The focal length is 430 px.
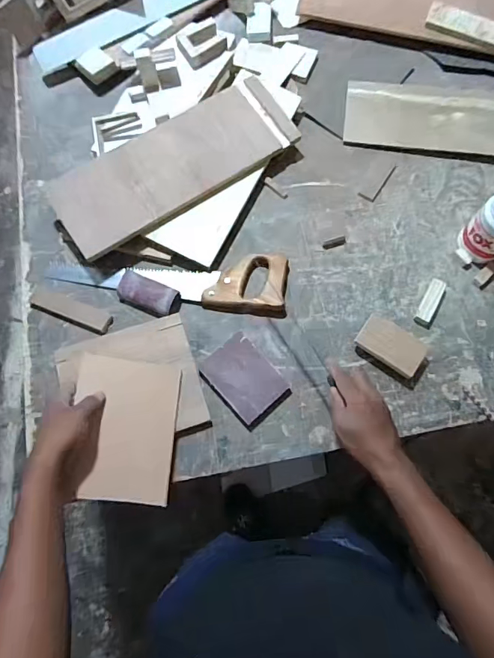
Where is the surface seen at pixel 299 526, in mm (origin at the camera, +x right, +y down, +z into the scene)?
(164, 623, 1347)

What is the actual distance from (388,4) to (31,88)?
0.751 m

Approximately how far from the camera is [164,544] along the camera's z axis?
129.1 centimetres

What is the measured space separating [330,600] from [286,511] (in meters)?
0.924

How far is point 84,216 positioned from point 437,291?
2.003 ft

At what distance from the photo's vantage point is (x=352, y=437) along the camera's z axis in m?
0.549

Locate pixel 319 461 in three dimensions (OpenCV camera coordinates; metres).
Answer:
(0.239, 0.434, 1.394)

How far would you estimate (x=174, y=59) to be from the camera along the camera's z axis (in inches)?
33.18

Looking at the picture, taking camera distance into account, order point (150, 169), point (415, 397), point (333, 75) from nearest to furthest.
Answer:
point (415, 397) < point (150, 169) < point (333, 75)

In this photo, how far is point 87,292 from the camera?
29.29 inches

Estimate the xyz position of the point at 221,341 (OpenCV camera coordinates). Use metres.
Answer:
(-0.042, 0.021, 0.711)

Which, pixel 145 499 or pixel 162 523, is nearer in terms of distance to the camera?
pixel 145 499

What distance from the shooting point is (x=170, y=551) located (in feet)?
4.194

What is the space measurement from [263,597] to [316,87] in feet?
2.941

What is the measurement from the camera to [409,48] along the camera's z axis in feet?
3.025

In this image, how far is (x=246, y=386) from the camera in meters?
0.681

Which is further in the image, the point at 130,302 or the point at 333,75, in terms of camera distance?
the point at 333,75

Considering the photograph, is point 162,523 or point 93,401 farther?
point 162,523

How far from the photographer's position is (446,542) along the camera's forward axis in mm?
460

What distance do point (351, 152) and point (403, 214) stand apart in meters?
0.167

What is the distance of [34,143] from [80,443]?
2.024 ft

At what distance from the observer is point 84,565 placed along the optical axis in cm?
134.5

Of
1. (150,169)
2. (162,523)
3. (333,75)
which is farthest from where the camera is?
(162,523)
